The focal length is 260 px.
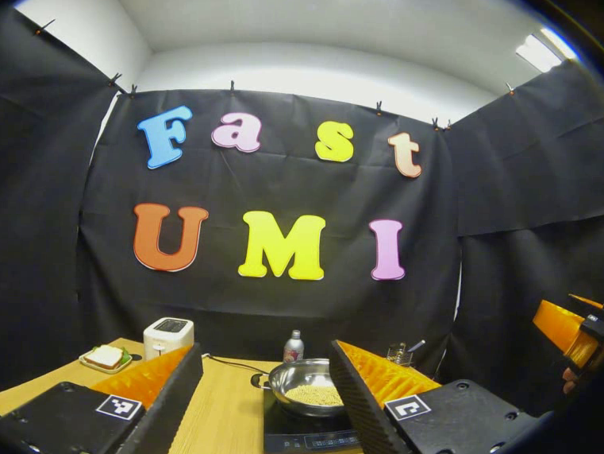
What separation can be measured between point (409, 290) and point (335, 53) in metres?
1.79

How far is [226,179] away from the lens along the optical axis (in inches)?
40.49

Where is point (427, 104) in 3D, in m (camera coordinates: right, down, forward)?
(0.947, -1.016, 1.501)

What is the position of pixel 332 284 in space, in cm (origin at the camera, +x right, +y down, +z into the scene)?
(13.2, 26.7, 102.4)

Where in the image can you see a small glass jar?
[399, 353]

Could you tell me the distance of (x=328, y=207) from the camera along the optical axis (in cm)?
111.5

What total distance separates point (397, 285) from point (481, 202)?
2.056 ft

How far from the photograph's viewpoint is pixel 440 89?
5.270ft

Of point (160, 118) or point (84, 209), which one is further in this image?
point (160, 118)

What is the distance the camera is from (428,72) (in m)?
1.65

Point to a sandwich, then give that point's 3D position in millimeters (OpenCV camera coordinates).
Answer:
[107,358], at (-544, 426, 470)

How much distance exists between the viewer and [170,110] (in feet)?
3.38

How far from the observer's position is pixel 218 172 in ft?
3.37

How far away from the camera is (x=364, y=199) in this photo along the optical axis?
1.14m

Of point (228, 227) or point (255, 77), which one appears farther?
point (255, 77)

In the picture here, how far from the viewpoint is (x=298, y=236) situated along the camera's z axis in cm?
104.4

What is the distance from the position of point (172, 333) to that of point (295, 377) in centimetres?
37.3

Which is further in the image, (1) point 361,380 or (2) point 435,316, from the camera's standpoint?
(2) point 435,316

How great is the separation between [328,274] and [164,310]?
689mm
